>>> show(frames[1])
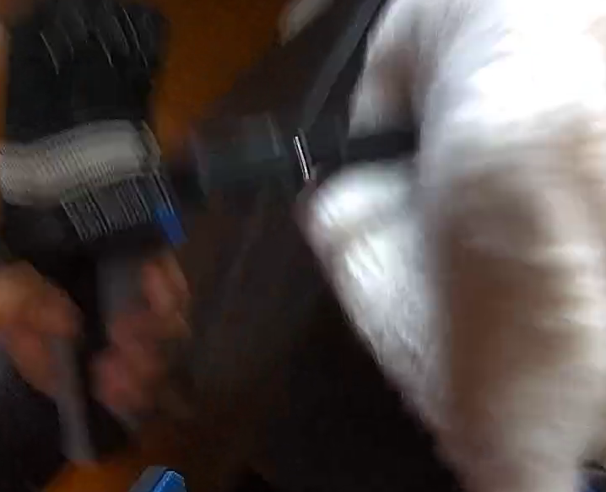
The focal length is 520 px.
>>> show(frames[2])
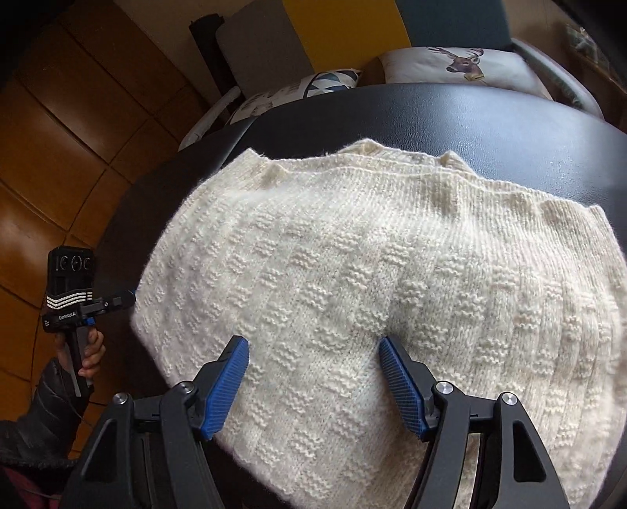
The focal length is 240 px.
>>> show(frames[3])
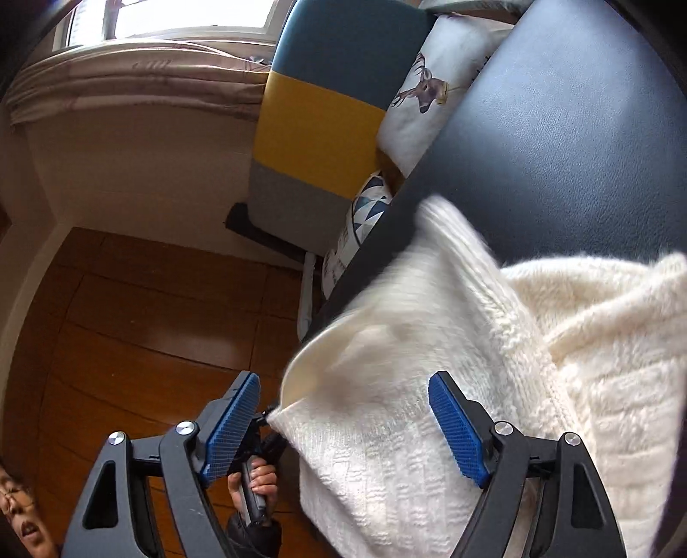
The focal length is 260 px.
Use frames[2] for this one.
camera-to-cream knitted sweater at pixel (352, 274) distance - 0.13 meters
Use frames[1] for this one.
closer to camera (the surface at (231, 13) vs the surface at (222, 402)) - the surface at (222, 402)
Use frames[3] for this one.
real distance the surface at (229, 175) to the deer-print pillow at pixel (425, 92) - 1.02 meters
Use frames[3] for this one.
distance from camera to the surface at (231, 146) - 0.99 meters
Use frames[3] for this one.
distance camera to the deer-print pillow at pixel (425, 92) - 0.42 meters
